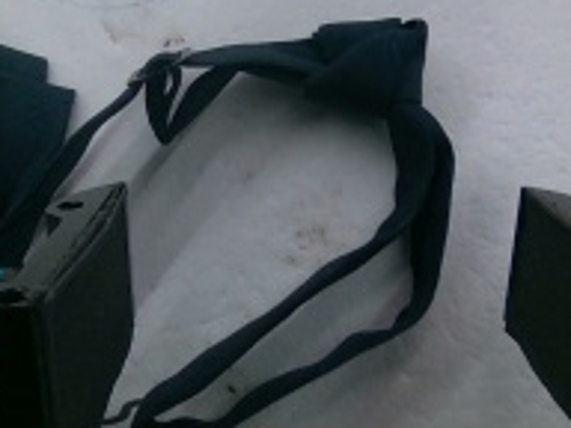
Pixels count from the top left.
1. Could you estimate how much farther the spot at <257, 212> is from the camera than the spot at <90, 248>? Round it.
Something like 2 inches.
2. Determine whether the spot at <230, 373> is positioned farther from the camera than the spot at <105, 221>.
yes
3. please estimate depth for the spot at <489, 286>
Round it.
It's 5 inches away.
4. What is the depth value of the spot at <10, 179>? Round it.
Depth: 5 inches.
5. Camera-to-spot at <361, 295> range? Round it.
5 inches from the camera.
